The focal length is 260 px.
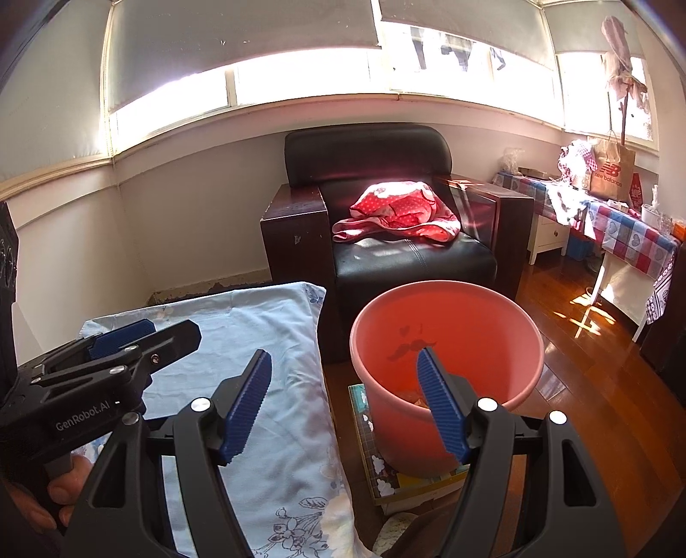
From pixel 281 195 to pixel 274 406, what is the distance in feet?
2.877

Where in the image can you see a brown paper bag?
(611, 171)

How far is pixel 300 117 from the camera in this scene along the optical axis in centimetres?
108.6

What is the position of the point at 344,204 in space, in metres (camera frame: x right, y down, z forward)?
(0.000, -0.324, 1.063)

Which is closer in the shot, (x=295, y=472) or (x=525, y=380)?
(x=295, y=472)

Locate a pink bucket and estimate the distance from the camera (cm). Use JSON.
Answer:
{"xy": [446, 343], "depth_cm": 39.4}

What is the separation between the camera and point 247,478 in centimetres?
17.7

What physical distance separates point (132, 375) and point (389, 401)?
19.0 centimetres

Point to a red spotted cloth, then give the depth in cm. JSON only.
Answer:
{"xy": [403, 214], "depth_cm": 96.6}

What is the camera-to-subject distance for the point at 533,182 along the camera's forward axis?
46.14 inches

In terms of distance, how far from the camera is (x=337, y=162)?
1089mm

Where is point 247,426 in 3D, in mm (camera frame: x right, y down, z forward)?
(-33, 49, 77)

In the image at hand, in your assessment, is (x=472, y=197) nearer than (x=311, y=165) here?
Yes

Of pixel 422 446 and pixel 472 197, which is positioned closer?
pixel 422 446

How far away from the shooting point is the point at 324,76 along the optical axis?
1082 millimetres

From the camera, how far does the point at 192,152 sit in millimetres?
1048

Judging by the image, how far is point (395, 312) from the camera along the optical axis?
0.364 metres

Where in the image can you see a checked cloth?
[621,231]

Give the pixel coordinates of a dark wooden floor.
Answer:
(570, 343)

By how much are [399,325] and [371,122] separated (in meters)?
1.176

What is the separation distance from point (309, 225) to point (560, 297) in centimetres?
134.3

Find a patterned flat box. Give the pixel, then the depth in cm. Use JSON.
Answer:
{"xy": [368, 447], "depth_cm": 38.0}

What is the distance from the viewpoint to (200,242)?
131.9cm
